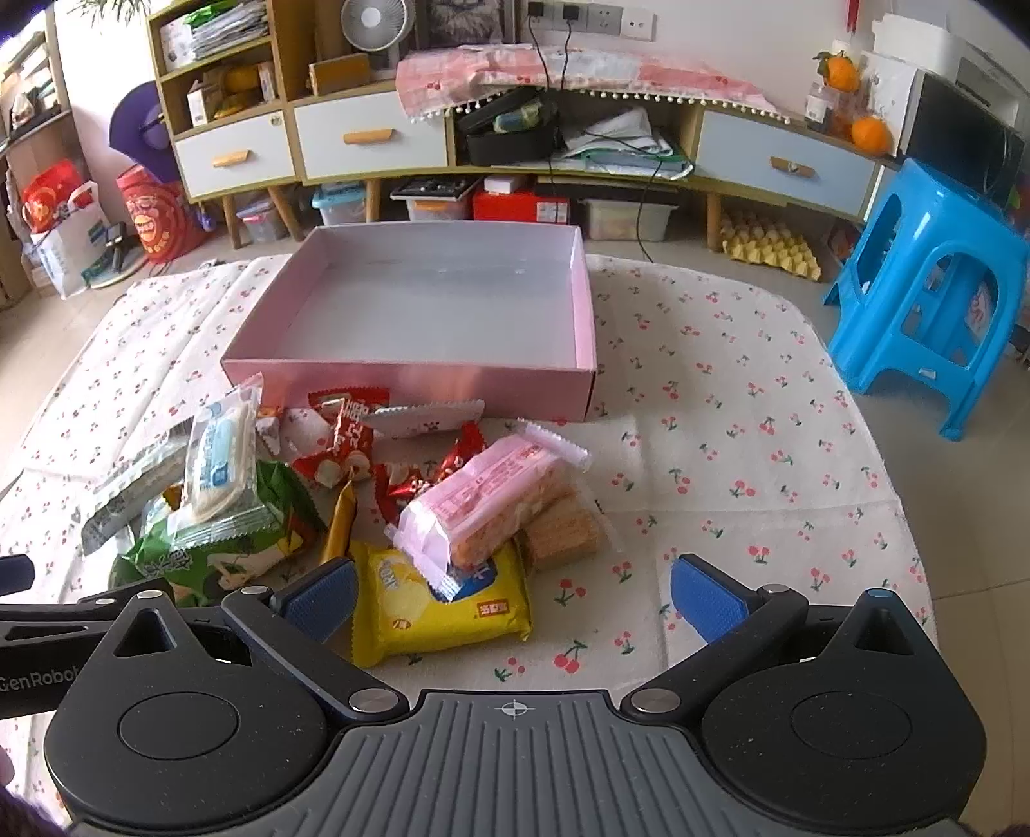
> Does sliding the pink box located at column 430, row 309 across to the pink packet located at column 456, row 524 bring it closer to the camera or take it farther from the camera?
closer
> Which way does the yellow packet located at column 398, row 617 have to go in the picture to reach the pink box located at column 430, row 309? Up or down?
up
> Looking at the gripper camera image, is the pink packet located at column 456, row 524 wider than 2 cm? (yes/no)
yes
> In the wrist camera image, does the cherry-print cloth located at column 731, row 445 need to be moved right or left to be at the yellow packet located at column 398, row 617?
left
